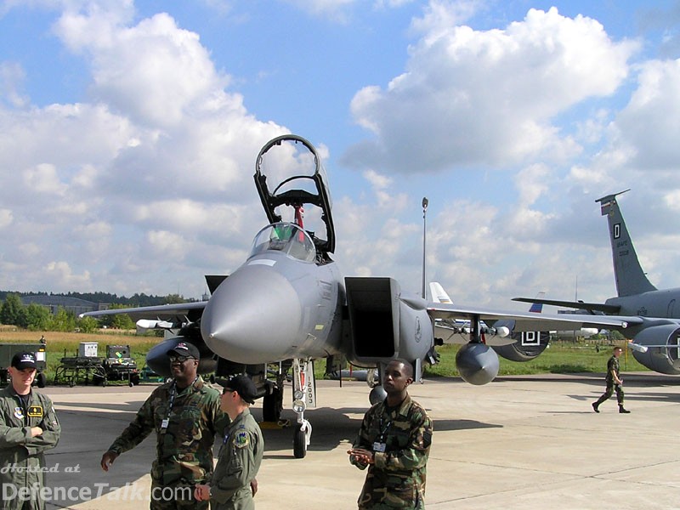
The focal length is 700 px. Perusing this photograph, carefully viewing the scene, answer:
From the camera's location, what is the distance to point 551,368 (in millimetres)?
31922

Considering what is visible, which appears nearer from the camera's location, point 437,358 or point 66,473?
point 66,473

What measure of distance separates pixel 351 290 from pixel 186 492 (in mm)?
5589

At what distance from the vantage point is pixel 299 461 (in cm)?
813

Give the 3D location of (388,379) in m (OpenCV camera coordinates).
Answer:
(0.26, 0.67, 3.76)

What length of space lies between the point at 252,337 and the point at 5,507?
269 centimetres

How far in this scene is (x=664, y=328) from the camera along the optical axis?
2081 centimetres

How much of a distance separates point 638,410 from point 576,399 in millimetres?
2508

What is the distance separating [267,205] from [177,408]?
20.0 ft

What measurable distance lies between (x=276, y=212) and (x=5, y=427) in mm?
6189

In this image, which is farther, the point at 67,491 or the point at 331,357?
the point at 331,357

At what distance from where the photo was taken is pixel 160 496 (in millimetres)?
3957

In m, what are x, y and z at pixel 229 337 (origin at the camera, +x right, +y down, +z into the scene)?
(-0.98, 0.73, 6.21)

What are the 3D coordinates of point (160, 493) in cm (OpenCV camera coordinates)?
(-102, 135, 396)

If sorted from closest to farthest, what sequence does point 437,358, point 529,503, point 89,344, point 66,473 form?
point 529,503, point 66,473, point 437,358, point 89,344

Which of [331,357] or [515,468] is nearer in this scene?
[515,468]

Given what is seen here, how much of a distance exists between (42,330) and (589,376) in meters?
56.6

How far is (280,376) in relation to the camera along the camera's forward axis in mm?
9555

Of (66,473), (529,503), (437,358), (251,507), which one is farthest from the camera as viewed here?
(437,358)

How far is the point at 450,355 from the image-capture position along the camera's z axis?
4491 centimetres

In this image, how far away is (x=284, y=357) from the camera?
7.51 m

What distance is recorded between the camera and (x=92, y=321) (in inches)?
2340

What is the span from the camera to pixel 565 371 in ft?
100
